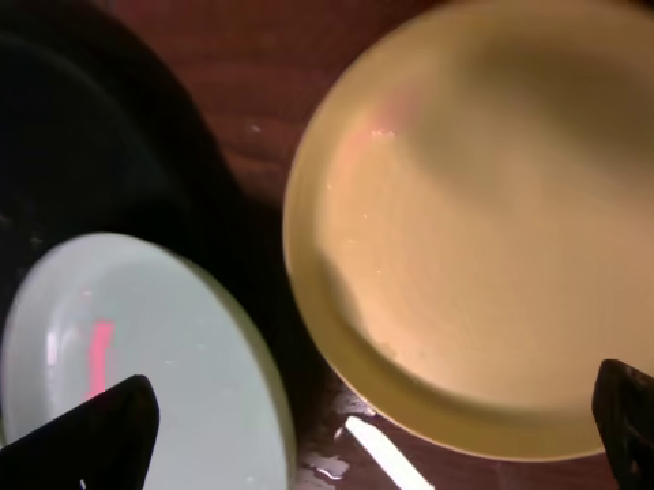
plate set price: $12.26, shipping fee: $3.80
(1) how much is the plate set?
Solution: $12.26
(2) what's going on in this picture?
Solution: a gripper's dark fingers are at the edges of a close-up view of a few round dishes on a dark reddish-brown surface.
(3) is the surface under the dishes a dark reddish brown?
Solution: yes, it is
(4) What distance separates pixel (191, 272) from the camera in centimeters?
Solution: Around 18.4 cm
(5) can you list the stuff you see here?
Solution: a yellowish plate, a pale whitish-green plate, a black round dish, two dark gripper fingers and a brown surface.
(6) Who is nearer to the camera, the mint plate seen at (135, 354) or the yellow plate seen at (544, 232)?
Solution: The yellow plate
(7) Give the depth of pixel (206, 79) relative to the camera. Measure in centimeters.
Solution: Around 21.7 cm
(8) Distance between pixel (211, 79) and the mint plate seen at (135, 354) please
Measure in centimeters.
Solution: Around 14.5 cm
